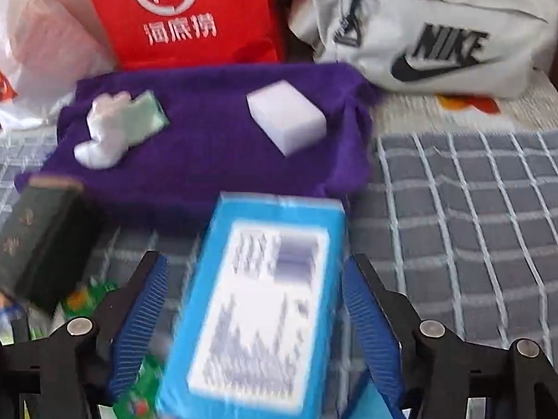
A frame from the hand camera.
Would cropping away the right half of this picture keep the pale grey Nike bag located at [421, 18] in view? No.
Because of the pale grey Nike bag located at [421, 18], which side of the frame is the safe lane, left or right? Left.
